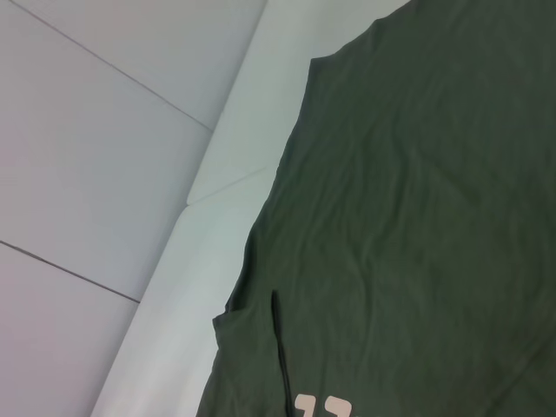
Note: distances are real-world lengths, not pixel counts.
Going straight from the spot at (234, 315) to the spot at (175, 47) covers 728 mm.
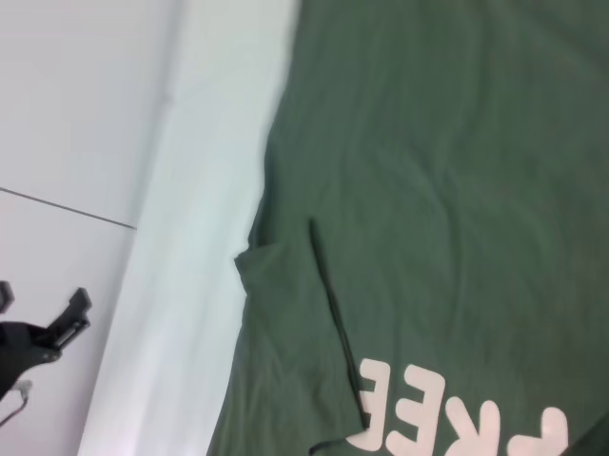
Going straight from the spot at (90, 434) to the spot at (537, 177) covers 715 mm.
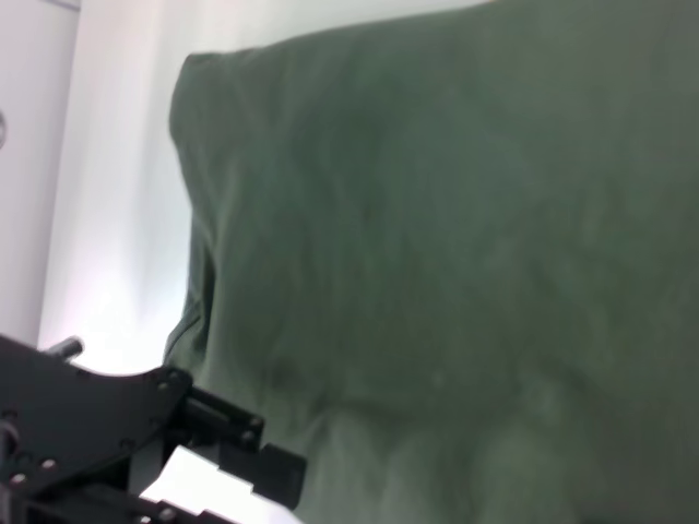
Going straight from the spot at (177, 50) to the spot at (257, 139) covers 184 mm.
